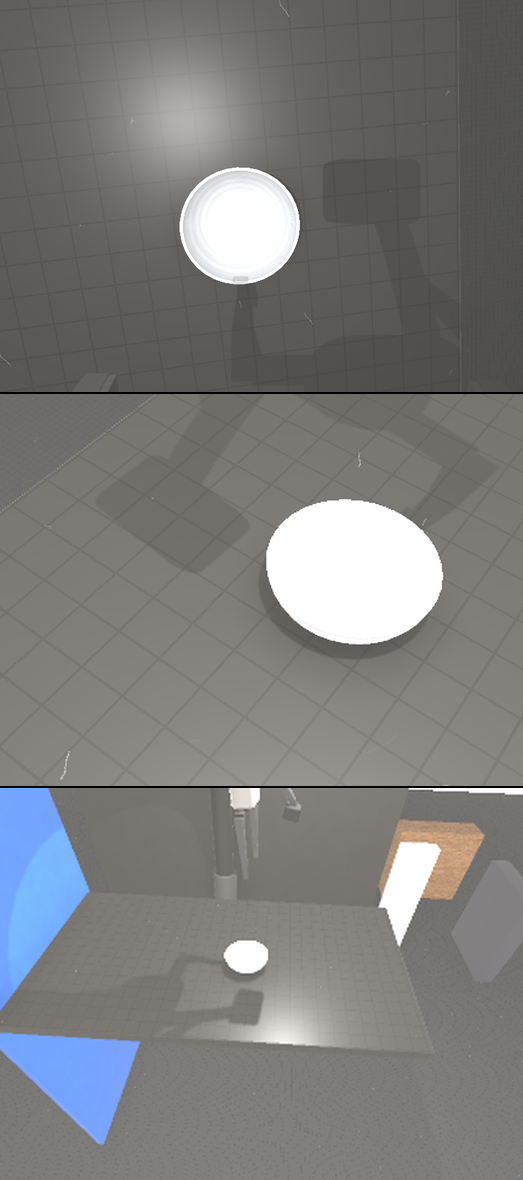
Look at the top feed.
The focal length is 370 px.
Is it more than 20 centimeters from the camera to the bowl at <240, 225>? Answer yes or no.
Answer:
Yes.
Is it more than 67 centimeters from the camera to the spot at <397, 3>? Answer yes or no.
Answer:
No.
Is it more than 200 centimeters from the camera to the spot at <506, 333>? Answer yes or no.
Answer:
No.
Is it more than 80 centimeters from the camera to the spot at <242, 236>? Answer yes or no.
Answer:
No.
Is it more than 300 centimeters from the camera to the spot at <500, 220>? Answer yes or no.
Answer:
No.
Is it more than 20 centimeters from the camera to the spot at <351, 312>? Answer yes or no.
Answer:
Yes.
